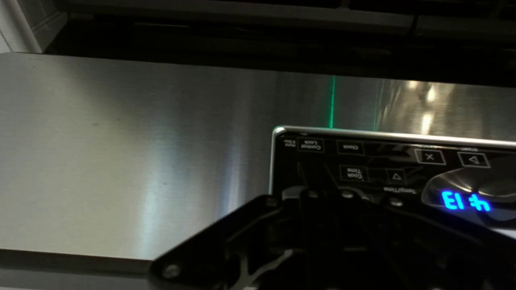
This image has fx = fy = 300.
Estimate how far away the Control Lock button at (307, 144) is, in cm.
20.8
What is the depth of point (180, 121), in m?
0.213
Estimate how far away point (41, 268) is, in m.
0.155
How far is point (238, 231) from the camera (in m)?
0.101
